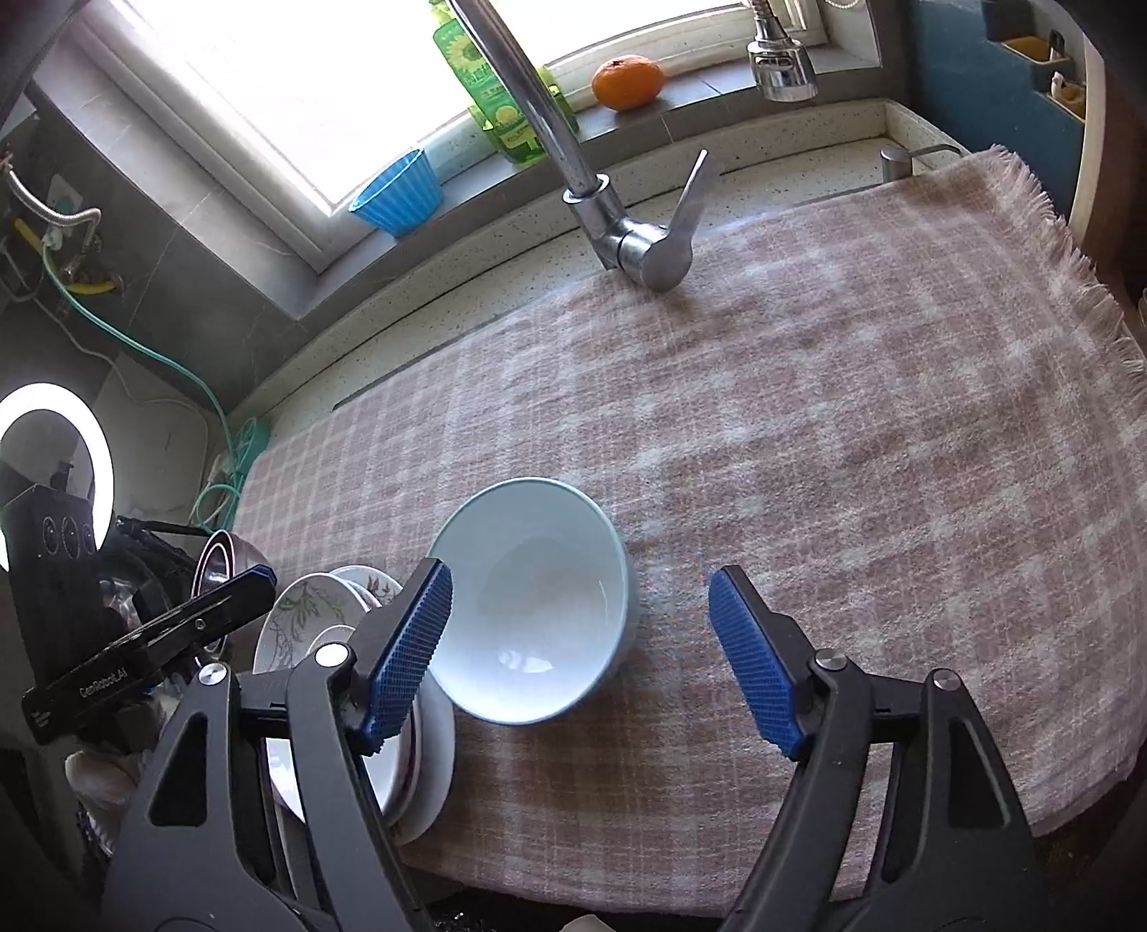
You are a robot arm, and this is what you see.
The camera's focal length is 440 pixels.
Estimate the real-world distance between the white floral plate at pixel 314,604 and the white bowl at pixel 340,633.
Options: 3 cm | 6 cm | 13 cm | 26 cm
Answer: 3 cm
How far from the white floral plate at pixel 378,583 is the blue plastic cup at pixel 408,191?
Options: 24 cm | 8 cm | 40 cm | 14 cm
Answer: 40 cm
